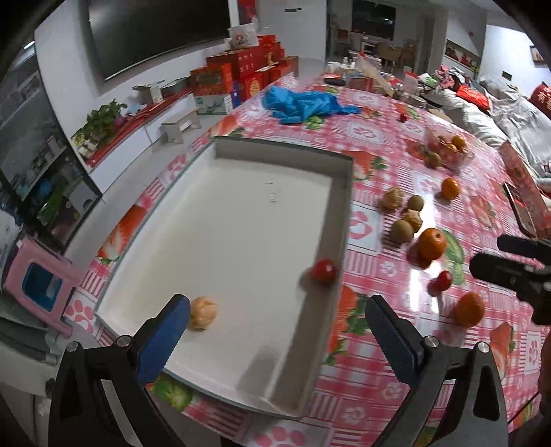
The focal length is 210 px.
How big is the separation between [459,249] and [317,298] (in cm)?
21.0

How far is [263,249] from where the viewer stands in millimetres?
215

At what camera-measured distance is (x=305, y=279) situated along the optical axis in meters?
0.196

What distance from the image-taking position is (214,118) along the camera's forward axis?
1.597 meters

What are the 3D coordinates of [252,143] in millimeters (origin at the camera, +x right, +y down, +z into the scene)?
(-36, -131, 281)

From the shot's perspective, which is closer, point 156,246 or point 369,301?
point 369,301

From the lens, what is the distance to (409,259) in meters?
0.204

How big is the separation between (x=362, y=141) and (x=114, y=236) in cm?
41.1

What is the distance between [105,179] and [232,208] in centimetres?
137.1

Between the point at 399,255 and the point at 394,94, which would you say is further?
the point at 394,94

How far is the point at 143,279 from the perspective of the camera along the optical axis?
198 mm

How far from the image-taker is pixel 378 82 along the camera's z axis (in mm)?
594

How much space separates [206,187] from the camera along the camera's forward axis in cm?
27.2

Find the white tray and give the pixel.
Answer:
(344,206)

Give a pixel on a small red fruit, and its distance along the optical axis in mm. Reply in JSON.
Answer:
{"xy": [324, 270], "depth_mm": 180}

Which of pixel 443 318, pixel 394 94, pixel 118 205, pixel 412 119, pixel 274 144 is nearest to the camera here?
pixel 443 318

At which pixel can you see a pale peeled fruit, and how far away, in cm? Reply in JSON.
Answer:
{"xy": [204, 312], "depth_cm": 15.8}

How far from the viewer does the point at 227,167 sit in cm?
29.3

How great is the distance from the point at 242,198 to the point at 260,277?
0.108m

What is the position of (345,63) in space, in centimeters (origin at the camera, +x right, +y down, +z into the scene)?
(40.6, -103.8, 92.1)
